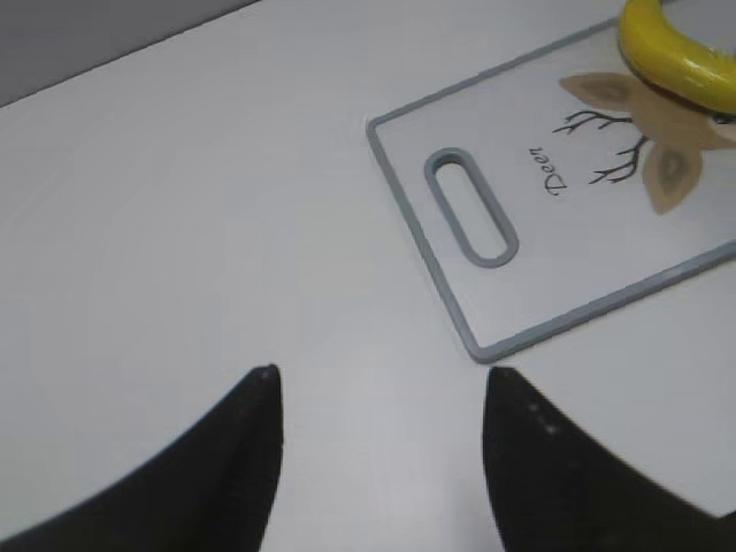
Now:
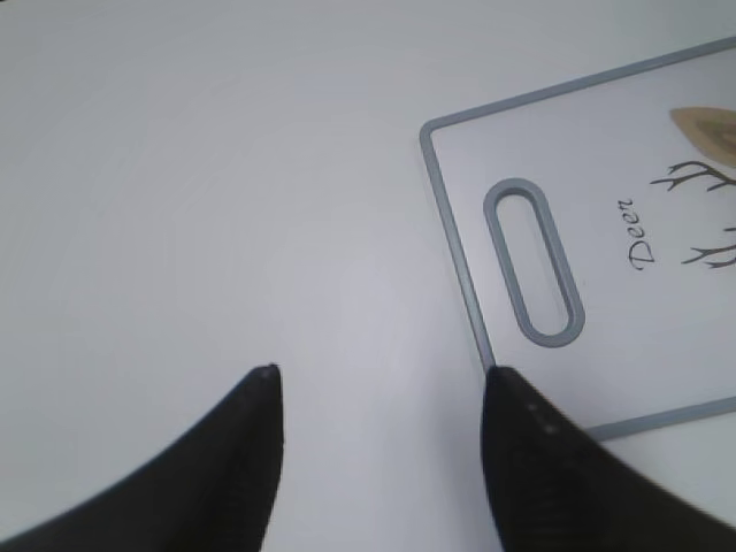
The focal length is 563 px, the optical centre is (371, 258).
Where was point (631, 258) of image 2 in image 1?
[548, 187]
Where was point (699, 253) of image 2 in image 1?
[601, 174]
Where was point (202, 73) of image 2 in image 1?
[188, 120]
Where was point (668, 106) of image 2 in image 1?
[557, 77]
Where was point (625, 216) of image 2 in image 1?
[537, 159]
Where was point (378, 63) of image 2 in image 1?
[327, 89]
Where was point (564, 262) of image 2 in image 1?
[494, 201]
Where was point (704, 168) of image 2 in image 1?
[592, 114]
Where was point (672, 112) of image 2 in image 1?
[560, 81]
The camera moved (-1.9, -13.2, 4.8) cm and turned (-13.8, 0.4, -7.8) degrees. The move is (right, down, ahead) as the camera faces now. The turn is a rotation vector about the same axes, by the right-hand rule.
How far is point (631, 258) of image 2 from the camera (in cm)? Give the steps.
Match in image 1: (548, 187)
Lens distortion: small
Corrected for the turn = (548, 187) rotated by (13.8, -0.4, 7.8) degrees = (572, 69)
Parallax in y = 69 - 258 = -189 px
Pixels from centre = 69 - 258 = -189 px
Depth = (focal length · move down - pixels from centre · move ahead) / parallax = (563 · (-13.2) - (-189) · 4.8) / (-189) = (-7431.6 - (-907.2)) / (-189) = -6524.4 / (-189) = 34.5 cm
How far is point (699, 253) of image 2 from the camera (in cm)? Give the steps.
Match in image 1: (601, 174)
Lens distortion: small
Corrected for the turn = (601, 174) rotated by (13.8, -0.4, 7.8) degrees = (630, 63)
Parallax in y = 63 - 253 = -190 px
Pixels from centre = 63 - 258 = -195 px
Depth = (focal length · move down - pixels from centre · move ahead) / parallax = (563 · (-13.2) - (-195) · 4.8) / (-190) = (-7431.6 - (-936)) / (-190) = -6495.6 / (-190) = 34.2 cm
